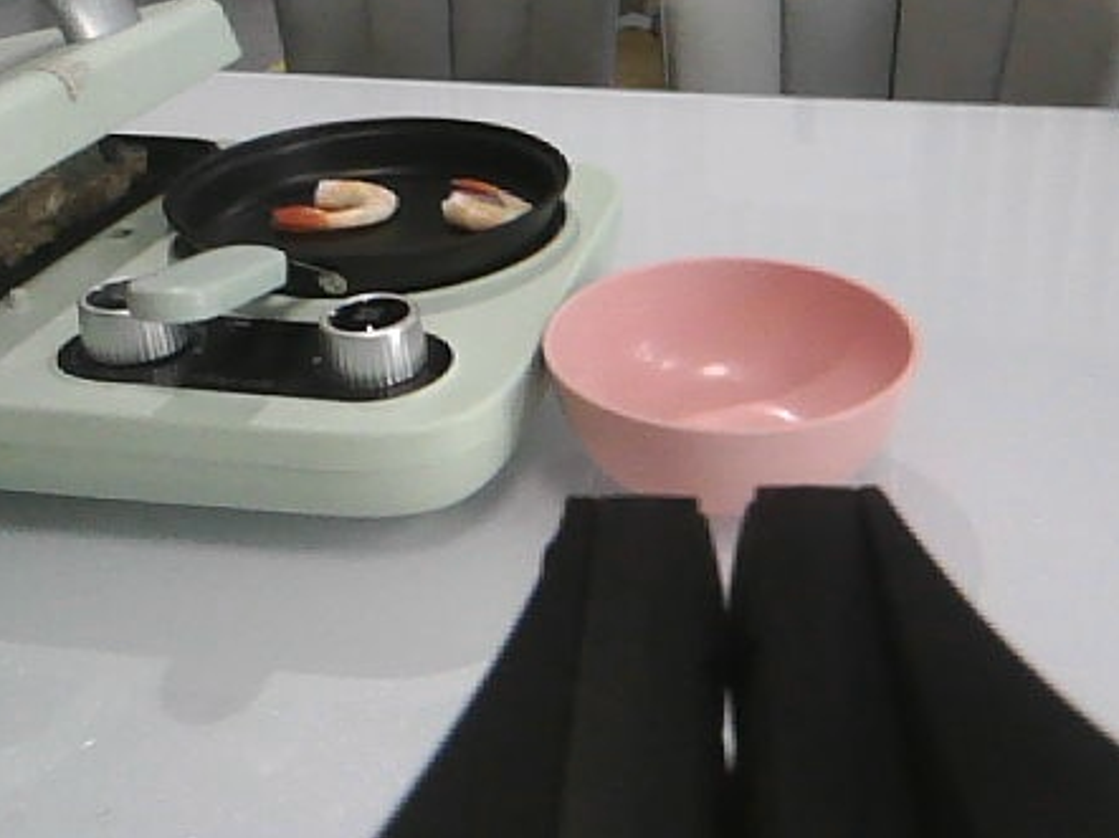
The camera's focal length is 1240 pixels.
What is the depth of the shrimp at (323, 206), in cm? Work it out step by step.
True span ≈ 4.7 cm
Edge pixels: (282, 206), (396, 206)
Span in the image = 396 − 282 = 114 px
Depth = focal length × true span / span in the image = 1240 × 4.7 / 114 = 51.1 cm
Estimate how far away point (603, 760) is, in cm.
7.7
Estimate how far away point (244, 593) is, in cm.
40.1
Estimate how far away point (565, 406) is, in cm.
41.6
